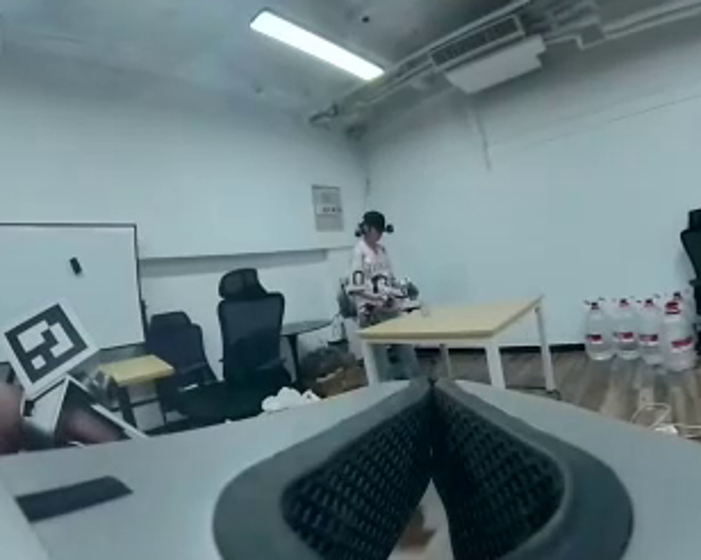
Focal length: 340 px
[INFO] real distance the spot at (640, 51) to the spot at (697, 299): 2.32 metres
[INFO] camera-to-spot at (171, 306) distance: 3.04 metres
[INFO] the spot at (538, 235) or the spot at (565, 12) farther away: the spot at (538, 235)
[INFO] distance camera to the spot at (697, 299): 1.77 metres
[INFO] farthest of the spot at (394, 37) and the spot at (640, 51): the spot at (394, 37)
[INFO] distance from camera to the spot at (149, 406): 2.73 metres
